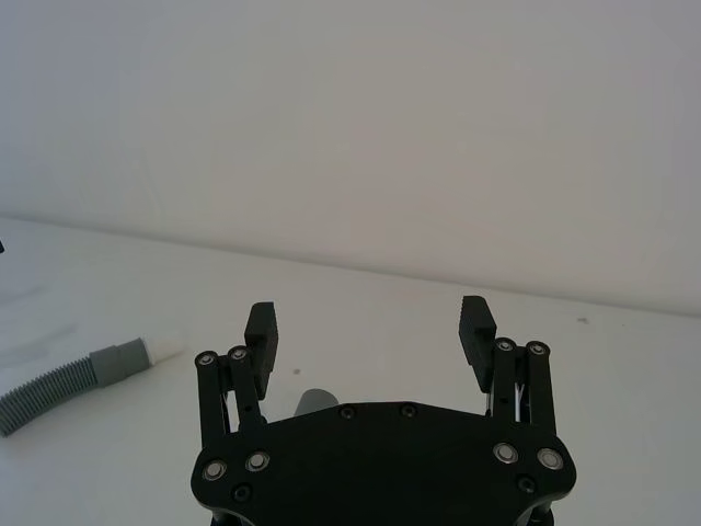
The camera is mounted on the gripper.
Which is at a greater distance from the camera, the point at (227, 498) or the point at (661, 266)?
[A] the point at (227, 498) [B] the point at (661, 266)
B

Which is at a greater distance from the camera, the point at (116, 49) or the point at (135, 453)?
[A] the point at (116, 49) [B] the point at (135, 453)
A

Which is at a greater distance from the camera, the point at (170, 502) or the point at (469, 290)?
[A] the point at (469, 290) [B] the point at (170, 502)
A

What distance is the point at (439, 361) from the camera at?
[A] 60.7 cm [B] 161.1 cm [C] 37.3 cm [D] 98.9 cm
C

I want to know how far the point at (227, 498) is from the point at (116, 49).
[A] 78.1 cm [B] 50.5 cm [C] 120.8 cm
B

